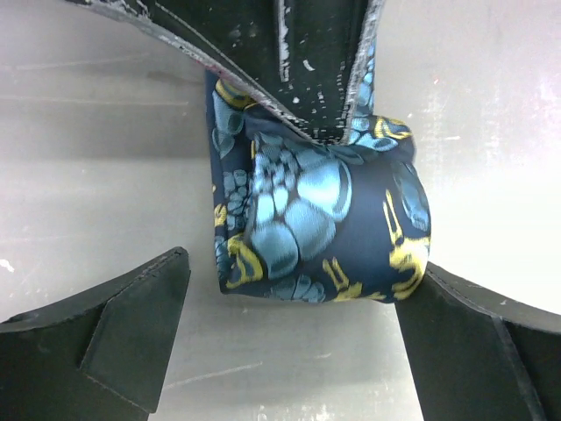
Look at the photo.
Of the two, the spot at pixel (53, 89) and the spot at pixel (343, 64), the one nearest the camera is the spot at pixel (343, 64).
In camera coordinates, the spot at pixel (404, 30) has a depth of 15.9 cm.
Of the spot at pixel (305, 126) and the spot at pixel (300, 345), the one farther from the camera is the spot at pixel (300, 345).
The spot at pixel (520, 56) is at a depth of 16.2 cm.
